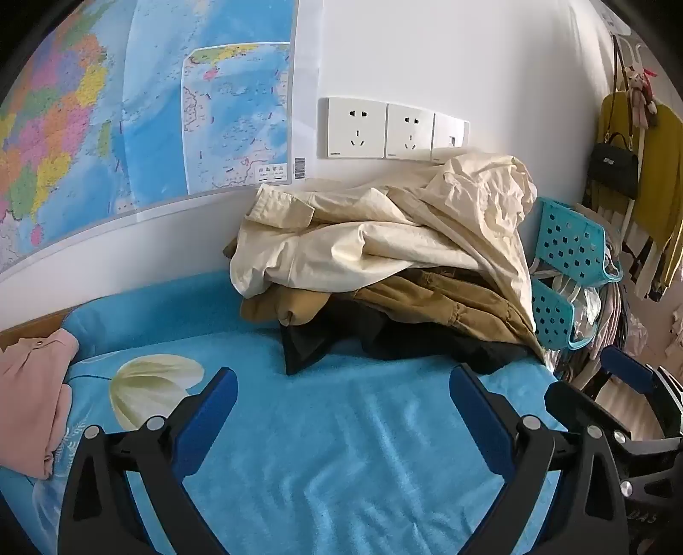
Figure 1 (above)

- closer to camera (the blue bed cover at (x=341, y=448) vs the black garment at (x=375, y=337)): The blue bed cover
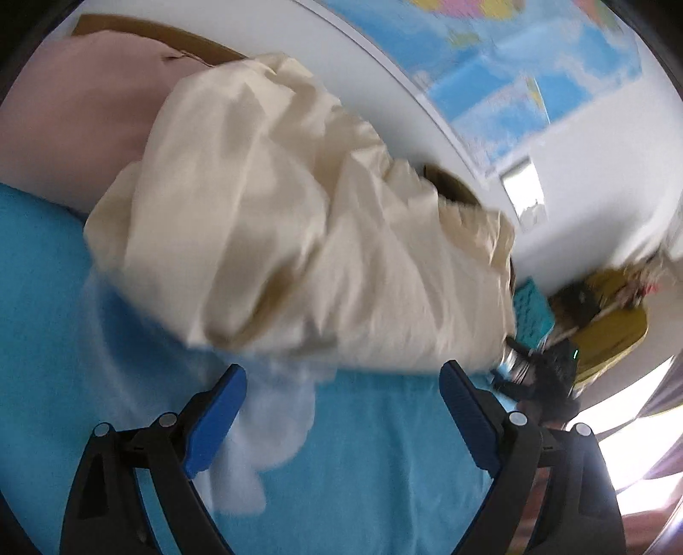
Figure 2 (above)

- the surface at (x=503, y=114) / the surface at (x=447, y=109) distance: 4.2 inches
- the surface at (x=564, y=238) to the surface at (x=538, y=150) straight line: 17.6 inches
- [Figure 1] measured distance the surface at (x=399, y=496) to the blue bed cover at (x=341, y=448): 2.7 inches
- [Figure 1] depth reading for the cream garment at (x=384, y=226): 9.3 inches
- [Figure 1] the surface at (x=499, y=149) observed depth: 14.5 inches
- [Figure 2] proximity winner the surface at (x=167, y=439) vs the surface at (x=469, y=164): The surface at (x=167, y=439)
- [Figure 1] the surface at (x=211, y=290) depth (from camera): 12.2 inches
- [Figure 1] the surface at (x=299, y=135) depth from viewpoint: 9.8 inches
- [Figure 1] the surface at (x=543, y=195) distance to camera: 19.4 inches
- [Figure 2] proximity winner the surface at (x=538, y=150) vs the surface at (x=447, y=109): The surface at (x=447, y=109)
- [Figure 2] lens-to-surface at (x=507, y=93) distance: 10.2 inches
